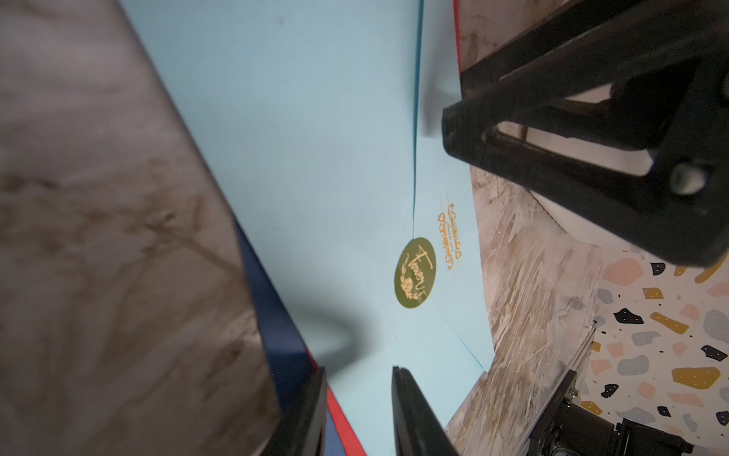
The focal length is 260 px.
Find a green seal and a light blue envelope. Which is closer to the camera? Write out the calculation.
Green seal: at (416, 263), depth ≈ 11.9 cm
Light blue envelope: at (289, 78), depth ≈ 6.9 cm
Compare the depths: 6.9 < 11.9
Closer to the camera: light blue envelope
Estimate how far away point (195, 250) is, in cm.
6.6
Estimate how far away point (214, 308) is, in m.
0.071
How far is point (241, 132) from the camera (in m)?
0.064
